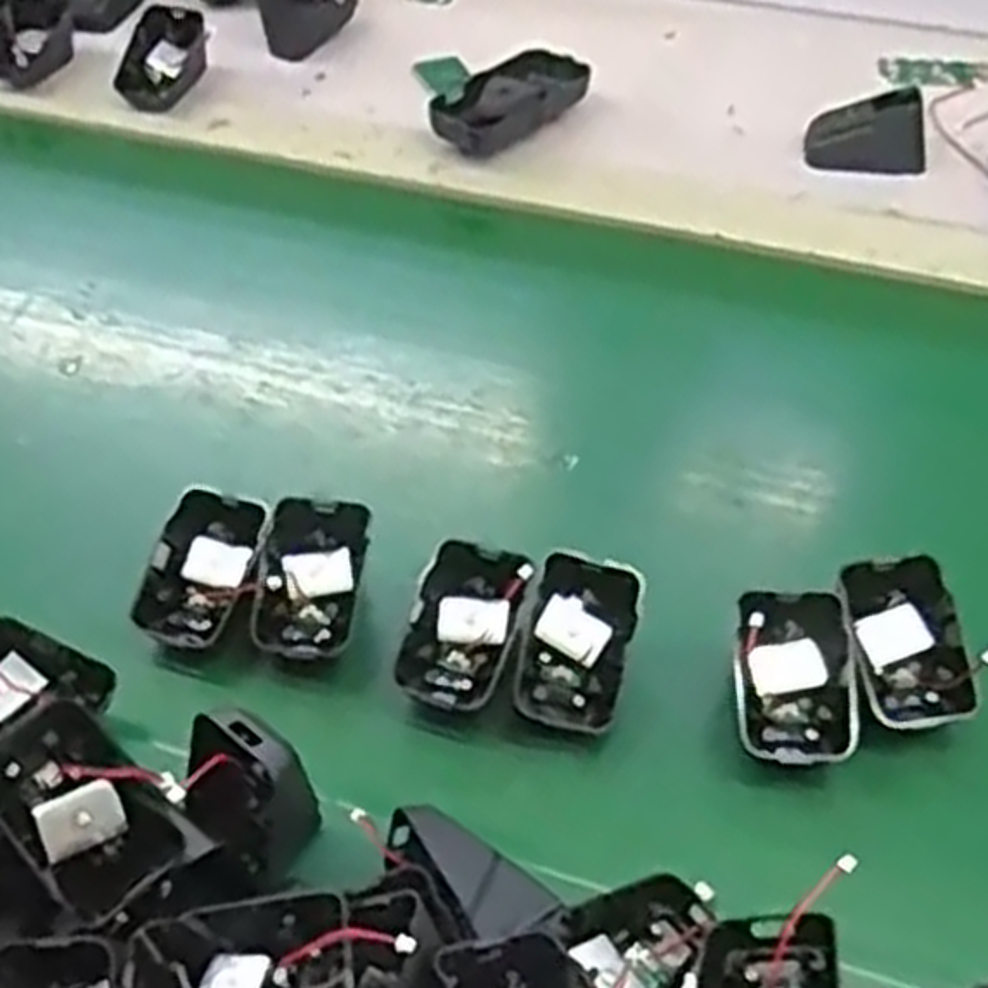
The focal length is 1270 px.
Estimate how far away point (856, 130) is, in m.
0.735
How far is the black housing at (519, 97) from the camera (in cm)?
78.9
